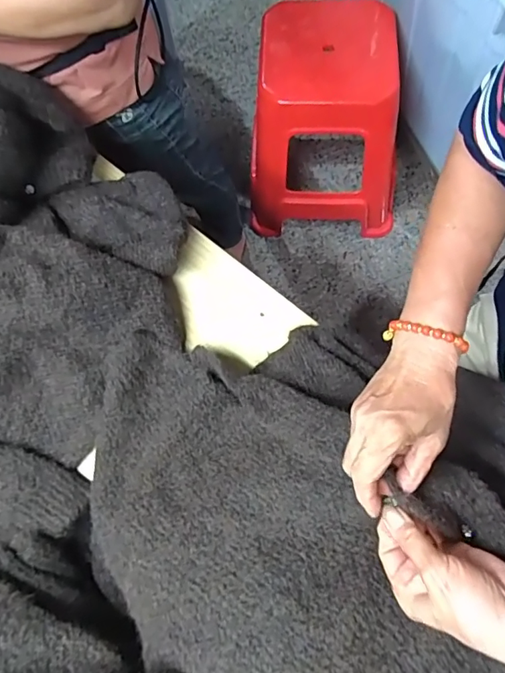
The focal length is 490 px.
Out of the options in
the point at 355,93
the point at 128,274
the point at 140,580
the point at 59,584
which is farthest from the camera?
the point at 355,93

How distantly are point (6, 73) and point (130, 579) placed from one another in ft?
1.995

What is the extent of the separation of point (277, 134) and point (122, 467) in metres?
0.808

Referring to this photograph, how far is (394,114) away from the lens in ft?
3.361

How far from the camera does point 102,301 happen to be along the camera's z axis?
0.575 metres

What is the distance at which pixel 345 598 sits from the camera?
401 mm

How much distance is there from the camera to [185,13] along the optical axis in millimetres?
1710

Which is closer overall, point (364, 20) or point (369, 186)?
point (364, 20)

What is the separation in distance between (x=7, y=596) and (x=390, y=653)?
13.20 inches

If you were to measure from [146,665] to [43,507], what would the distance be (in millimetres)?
200

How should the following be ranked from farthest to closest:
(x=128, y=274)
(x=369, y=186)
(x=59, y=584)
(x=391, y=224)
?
(x=391, y=224) → (x=369, y=186) → (x=128, y=274) → (x=59, y=584)

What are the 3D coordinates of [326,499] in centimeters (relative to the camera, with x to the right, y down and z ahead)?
(6.6, 14.1, 43.8)

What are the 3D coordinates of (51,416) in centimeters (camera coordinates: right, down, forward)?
(-23.5, 9.1, 59.8)

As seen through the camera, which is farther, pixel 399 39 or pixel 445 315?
pixel 399 39

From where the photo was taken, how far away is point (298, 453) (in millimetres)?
481

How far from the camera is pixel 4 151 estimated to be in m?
0.567

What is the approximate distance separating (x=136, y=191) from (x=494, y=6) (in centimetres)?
74.4

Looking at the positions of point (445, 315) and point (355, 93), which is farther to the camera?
point (355, 93)

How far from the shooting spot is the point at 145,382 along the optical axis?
0.592m

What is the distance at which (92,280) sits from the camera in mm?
570

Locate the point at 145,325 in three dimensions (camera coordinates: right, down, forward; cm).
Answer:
(-12.8, -1.6, 59.1)

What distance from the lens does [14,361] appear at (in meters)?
0.589

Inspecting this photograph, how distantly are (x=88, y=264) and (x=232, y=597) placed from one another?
377 mm
